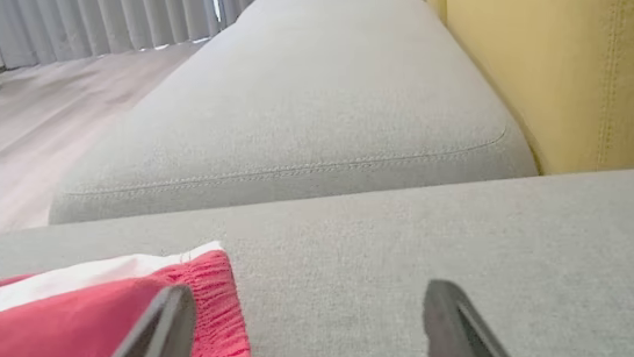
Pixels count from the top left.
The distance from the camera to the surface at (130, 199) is 0.62 m.
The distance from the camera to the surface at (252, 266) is 0.33 m.
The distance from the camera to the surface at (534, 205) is 0.36 m.
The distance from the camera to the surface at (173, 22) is 3.75 m.
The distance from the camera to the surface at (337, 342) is 0.25 m.
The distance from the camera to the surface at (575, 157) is 0.56 m.
